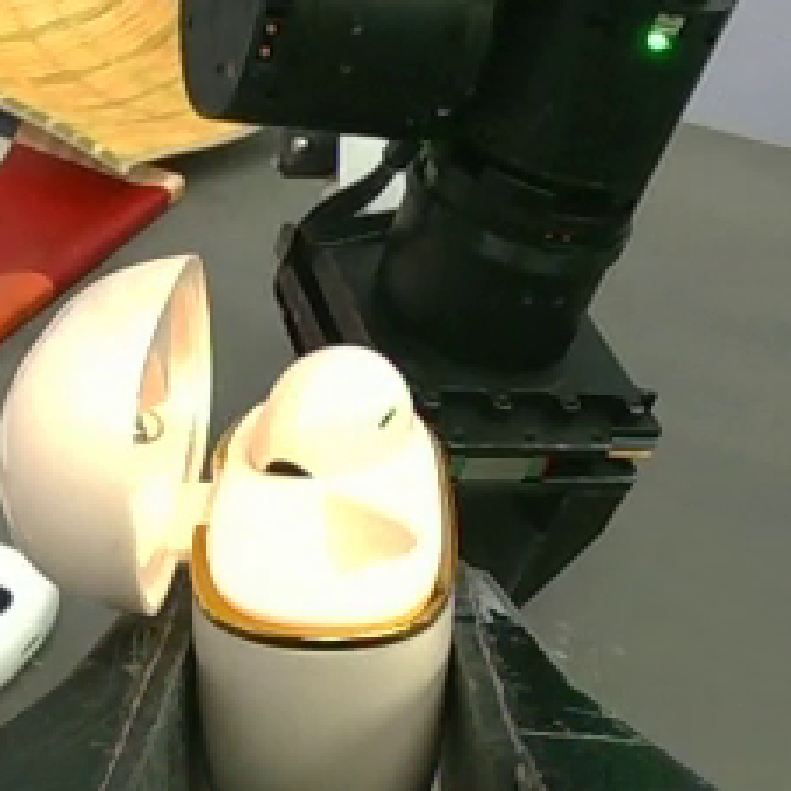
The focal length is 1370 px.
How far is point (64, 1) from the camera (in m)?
0.754
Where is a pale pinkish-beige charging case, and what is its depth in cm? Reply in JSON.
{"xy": [323, 568], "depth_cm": 11.3}
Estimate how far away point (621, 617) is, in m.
0.438
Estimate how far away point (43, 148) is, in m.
0.643
